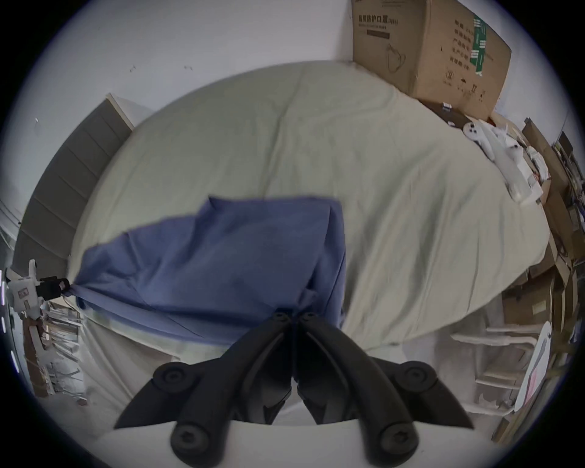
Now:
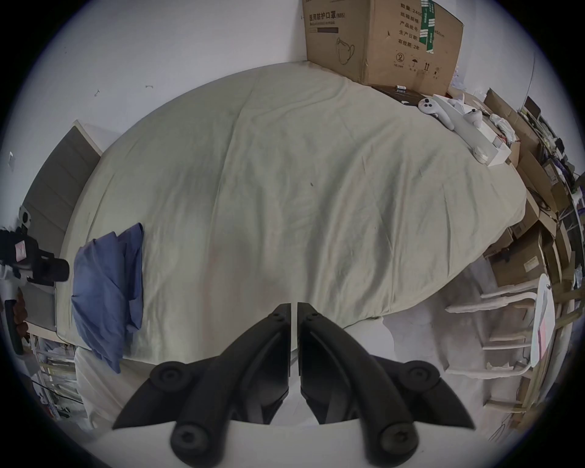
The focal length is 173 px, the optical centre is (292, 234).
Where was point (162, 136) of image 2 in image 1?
[201, 123]
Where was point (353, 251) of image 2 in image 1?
[390, 279]
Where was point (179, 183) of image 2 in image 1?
[218, 177]
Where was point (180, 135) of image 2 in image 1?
[221, 124]
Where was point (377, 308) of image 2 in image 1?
[400, 335]
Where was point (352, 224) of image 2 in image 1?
[393, 252]
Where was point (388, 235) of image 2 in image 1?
[423, 267]
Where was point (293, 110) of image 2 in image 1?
[341, 116]
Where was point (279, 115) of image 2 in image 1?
[327, 119]
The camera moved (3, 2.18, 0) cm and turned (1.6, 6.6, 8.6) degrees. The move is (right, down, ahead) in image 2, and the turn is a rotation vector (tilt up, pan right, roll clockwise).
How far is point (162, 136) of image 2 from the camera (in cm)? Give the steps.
Same point in image 1: (201, 123)
Lens distortion: too large to triangulate
Estimated depth ≈ 37.4 cm
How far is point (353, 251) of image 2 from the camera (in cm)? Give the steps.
Same point in image 1: (390, 279)
Lens distortion: too large to triangulate
Estimated depth ≈ 18.3 cm
